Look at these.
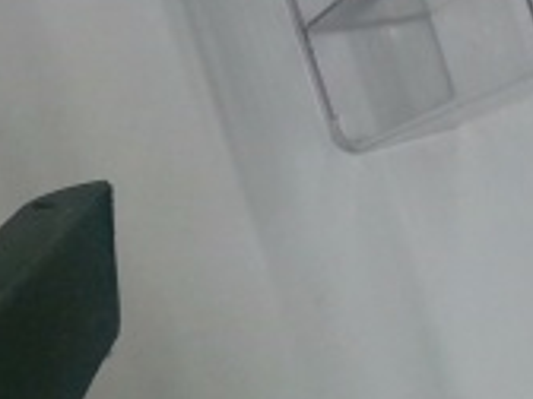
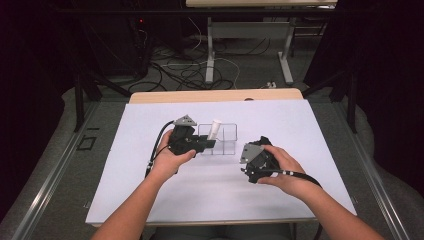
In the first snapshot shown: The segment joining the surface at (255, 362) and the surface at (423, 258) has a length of 0.069 m.
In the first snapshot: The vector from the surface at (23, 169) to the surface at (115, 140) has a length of 0.025 m.
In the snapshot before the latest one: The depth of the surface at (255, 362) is 0.192 m.
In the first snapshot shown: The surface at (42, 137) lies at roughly 0.180 m from the camera.
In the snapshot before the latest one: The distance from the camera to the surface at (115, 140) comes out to 0.189 m.
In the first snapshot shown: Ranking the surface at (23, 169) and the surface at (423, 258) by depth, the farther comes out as the surface at (423, 258).
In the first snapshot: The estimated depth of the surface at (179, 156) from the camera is 0.196 m.
